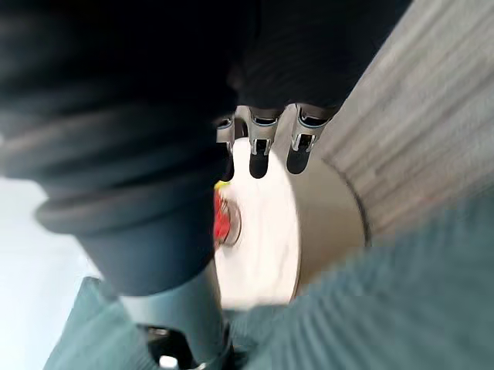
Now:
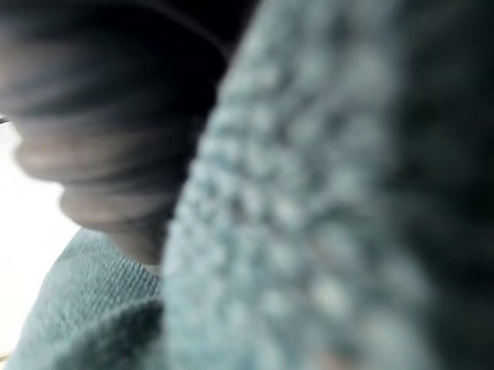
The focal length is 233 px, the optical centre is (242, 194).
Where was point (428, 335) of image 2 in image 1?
on the gripper
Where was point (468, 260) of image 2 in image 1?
on the gripper
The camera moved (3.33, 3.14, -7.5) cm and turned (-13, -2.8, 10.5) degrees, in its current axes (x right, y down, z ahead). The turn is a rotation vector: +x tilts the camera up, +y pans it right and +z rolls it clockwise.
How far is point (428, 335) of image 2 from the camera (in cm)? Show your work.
In image 1: it moves with the camera, so can't triangulate
Estimated depth ≈ 2.6 cm
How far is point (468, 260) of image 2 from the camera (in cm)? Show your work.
In image 1: it moves with the camera, so can't triangulate
Estimated depth ≈ 2.7 cm
